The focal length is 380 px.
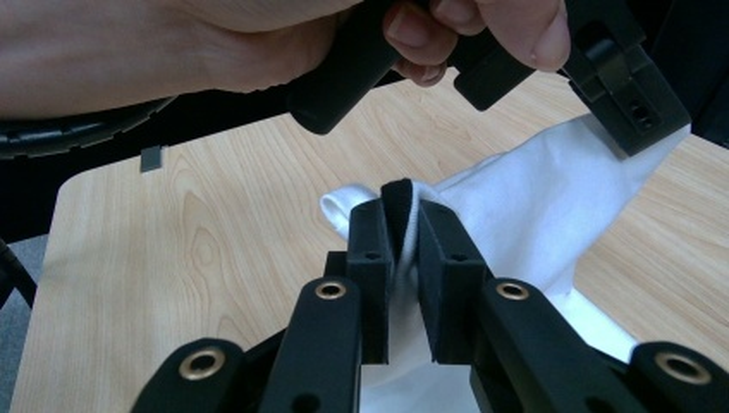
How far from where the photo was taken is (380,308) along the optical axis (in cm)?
7.6

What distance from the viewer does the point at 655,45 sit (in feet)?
3.76

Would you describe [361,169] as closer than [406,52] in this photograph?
No

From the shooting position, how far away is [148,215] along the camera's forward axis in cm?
34.2

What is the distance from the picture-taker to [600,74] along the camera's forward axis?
11.6cm

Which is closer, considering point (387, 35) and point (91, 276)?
point (387, 35)

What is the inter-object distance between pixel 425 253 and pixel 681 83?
151.3cm

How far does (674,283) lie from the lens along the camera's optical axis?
0.25m

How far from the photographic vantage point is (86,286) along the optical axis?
28.6 cm

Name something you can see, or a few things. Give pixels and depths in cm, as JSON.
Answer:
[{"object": "bunched cloth", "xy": [533, 207], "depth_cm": 14.2}]

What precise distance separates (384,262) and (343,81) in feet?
0.29

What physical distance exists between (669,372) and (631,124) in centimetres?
11.7

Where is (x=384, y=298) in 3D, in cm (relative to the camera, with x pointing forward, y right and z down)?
(7.6, 0.4, 1.9)

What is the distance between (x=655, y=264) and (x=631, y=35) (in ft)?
0.75

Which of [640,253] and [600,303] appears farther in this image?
[640,253]

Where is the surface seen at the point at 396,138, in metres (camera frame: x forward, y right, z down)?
(0.407, 0.035, -0.073)

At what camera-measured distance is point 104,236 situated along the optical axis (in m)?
0.33

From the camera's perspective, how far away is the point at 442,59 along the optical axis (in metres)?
0.13
